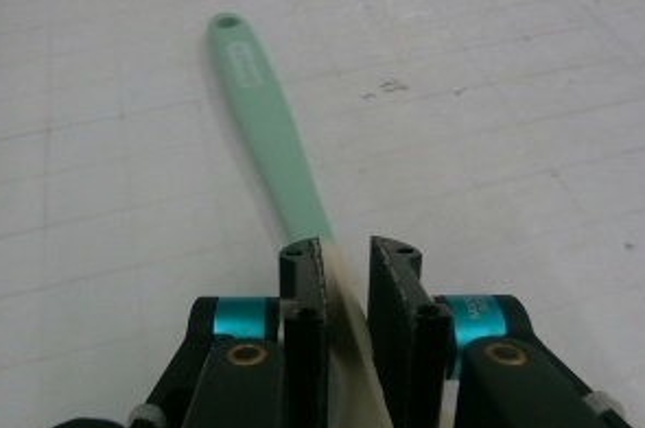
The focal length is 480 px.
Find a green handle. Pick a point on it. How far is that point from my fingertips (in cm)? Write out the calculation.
Where the fingertips would meet: pixel (335, 289), depth ≈ 11.2 cm
Green handle: pixel (256, 101), depth ≈ 14.9 cm
Forward = object depth - fingertip depth = 14.9 - 11.2 = 3.7 cm
Right of the fingertips ≈ -2.2 cm
Down from the fingertips ≈ -5.7 cm
Total distance = sqrt(forward^2 + right^2 + down^2) = sqrt(3.7^2 + (-2.2)^2 + (-5.7)^2) = 7.1 cm
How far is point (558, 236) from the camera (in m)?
0.124
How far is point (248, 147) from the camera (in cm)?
14.4
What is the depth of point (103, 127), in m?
0.151
